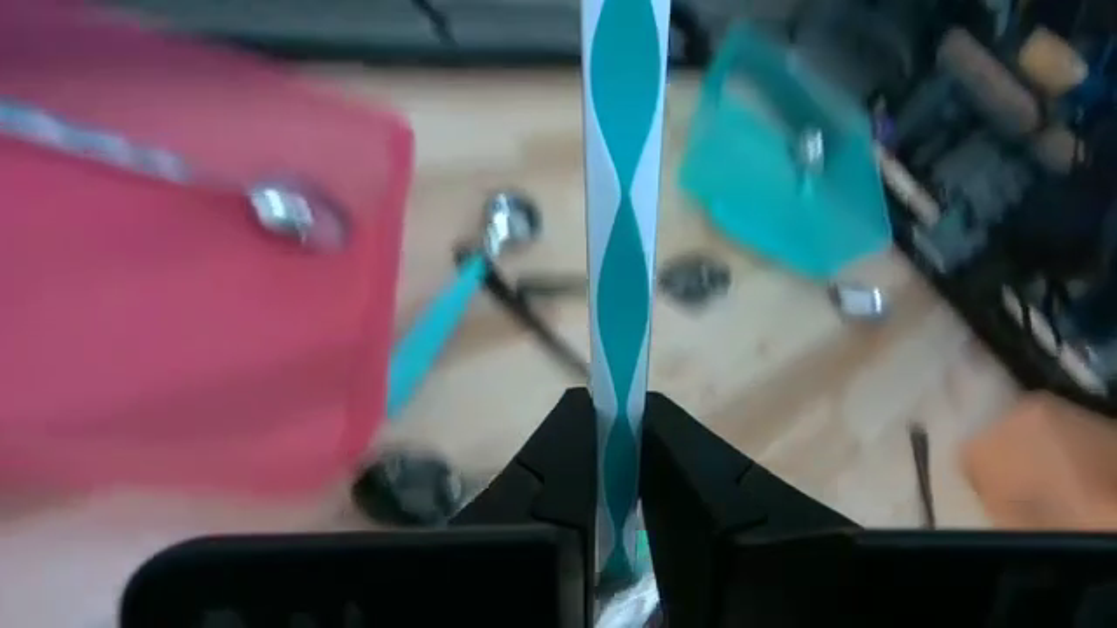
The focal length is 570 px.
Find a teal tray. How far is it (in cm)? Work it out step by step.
Location: (793, 203)
Edge pixels: (698, 103), (889, 230)
Span in pixels = √((889 − 698)² + (230 − 103)²) = 229 px
True span ≈ 19.8 cm
Distance from the camera = focal length × true span ÷ span in pixels = 570 × 19.8 ÷ 229 = 49.3 cm
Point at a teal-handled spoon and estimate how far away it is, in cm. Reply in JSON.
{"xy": [510, 227], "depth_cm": 36.4}
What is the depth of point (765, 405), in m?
0.392
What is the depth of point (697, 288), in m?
0.405
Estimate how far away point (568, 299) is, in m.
0.360
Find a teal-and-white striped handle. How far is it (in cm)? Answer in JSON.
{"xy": [618, 302], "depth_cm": 8.7}
